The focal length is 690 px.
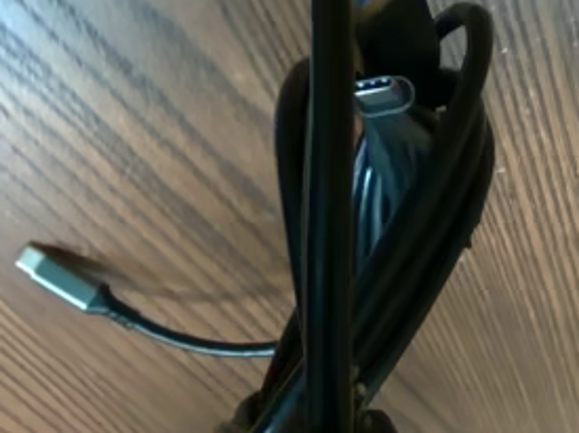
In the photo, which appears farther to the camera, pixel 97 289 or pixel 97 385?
pixel 97 385

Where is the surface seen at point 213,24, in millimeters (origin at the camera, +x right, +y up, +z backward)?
(-20, 51, -182)

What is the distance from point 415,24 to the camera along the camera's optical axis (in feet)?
0.41

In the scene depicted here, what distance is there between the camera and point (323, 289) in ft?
0.26

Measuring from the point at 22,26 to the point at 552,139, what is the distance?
0.15 metres

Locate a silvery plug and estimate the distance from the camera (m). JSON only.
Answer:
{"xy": [62, 276], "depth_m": 0.238}

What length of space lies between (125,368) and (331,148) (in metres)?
0.21

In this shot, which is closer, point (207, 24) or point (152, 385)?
point (207, 24)

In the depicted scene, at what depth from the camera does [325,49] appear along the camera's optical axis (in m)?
0.08

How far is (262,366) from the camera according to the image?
270mm

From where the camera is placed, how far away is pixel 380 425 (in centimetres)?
8.5

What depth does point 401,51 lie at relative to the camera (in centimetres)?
12.3

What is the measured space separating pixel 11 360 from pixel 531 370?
0.20 metres

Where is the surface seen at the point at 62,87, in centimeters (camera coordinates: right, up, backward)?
(-6.3, 3.6, -19.5)

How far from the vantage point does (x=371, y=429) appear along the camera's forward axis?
83 millimetres

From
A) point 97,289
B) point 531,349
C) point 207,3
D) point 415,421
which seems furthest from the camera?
point 415,421

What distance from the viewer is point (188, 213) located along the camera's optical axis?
0.22 m

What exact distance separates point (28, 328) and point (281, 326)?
0.09 m
